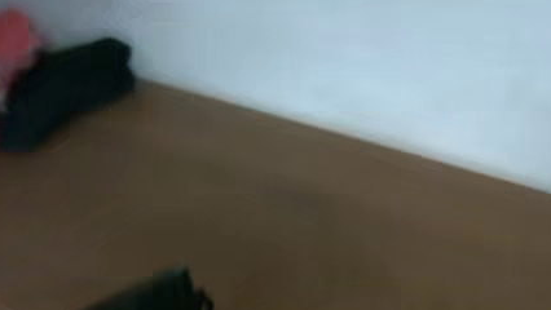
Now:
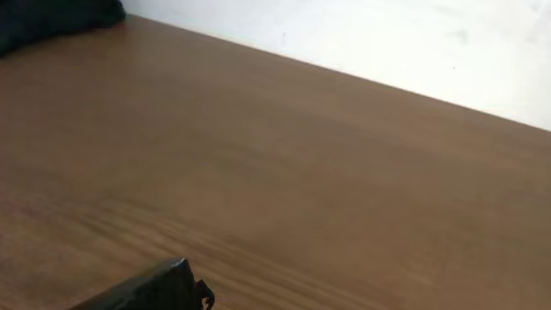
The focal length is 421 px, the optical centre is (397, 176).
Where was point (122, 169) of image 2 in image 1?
[148, 266]
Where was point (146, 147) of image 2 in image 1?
[167, 238]
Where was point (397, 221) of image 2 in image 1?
[385, 305]
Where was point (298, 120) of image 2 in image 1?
[298, 191]
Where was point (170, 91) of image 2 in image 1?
[182, 165]
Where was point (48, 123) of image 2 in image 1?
[81, 216]
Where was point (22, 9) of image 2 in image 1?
[48, 98]
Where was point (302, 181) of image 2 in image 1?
[302, 266]
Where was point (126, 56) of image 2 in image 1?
[140, 123]
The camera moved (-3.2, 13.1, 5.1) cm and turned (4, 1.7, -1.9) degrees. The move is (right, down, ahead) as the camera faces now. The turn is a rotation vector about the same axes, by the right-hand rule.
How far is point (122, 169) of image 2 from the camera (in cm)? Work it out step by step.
Same point in image 1: (148, 266)
Lens distortion: small
Without the rotation = (148, 266) rotated by (-4, -1.7, 1.9) degrees = (123, 290)
Disparity in y = 290 - 169 = 121 px
Pixels from centre = 290 - 176 = 114 px
Depth = (focal length · move down - pixels from centre · move ahead) / disparity = (421 · 13.1 - 114 · 5.1) / 121 = (5515.1 - 581.4) / 121 = 4933.7 / 121 = 40.8 cm
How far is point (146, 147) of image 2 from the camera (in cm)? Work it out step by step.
Same point in image 1: (167, 238)
Lens distortion: small
Without the rotation = (167, 238) rotated by (-4, -1.7, 1.9) degrees = (145, 262)
Disparity in y = 262 - 147 = 115 px
Pixels from centre = 262 - 176 = 86 px
Depth = (focal length · move down - pixels from centre · move ahead) / disparity = (421 · 13.1 - 86 · 5.1) / 115 = (5515.1 - 438.6) / 115 = 5076.5 / 115 = 44.1 cm
